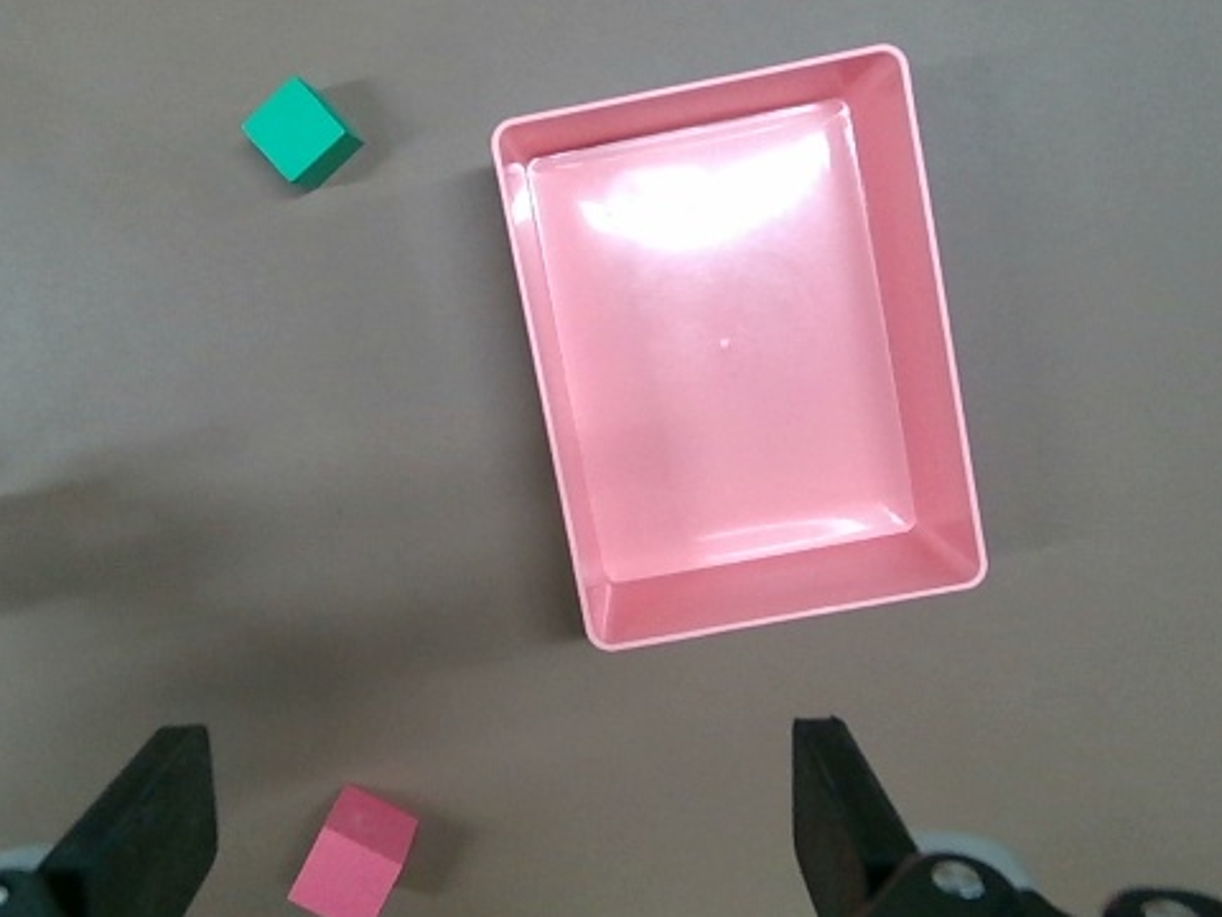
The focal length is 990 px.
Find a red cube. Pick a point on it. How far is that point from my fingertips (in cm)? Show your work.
Where the fingertips would meet: pixel (503, 734), depth ≈ 16.4 cm
Red cube: pixel (352, 862), depth ≈ 66.0 cm
Forward = object depth - fingertip depth = 66.0 - 16.4 = 49.6 cm
Right of the fingertips ≈ -13.4 cm
Down from the fingertips ≈ 26.8 cm
Straight-line distance = √(forward² + right² + down²) = √(49.6² + (-13.4)² + 26.8²) = 57.9 cm
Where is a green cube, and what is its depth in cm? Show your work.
Location: (296, 133)
Edges: (268, 100), (334, 171)
Size in pixels = √((334 - 268)² + (171 - 100)²) = 97 px
Real size ≈ 6.0 cm
Depth = focal length × real size / size in pixels = 990 × 6.0 / 97 = 61.2 cm
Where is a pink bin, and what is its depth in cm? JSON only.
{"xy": [734, 340], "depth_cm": 66.9}
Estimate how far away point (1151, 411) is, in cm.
66.3
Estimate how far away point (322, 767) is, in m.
0.714
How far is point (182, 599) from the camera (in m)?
0.706
